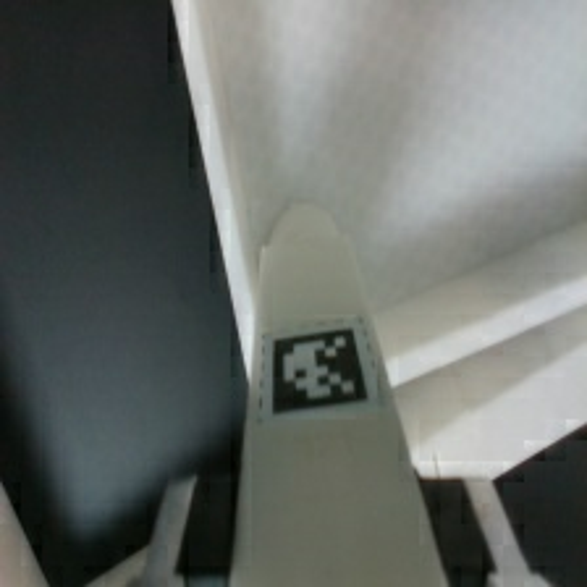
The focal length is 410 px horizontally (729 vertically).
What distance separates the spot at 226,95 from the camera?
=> About 15.4 cm from the camera.
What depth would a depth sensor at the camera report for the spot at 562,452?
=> The depth is 19.7 cm.
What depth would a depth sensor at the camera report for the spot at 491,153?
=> 16.4 cm, roughly.
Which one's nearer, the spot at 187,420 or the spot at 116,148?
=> The spot at 116,148 is closer.
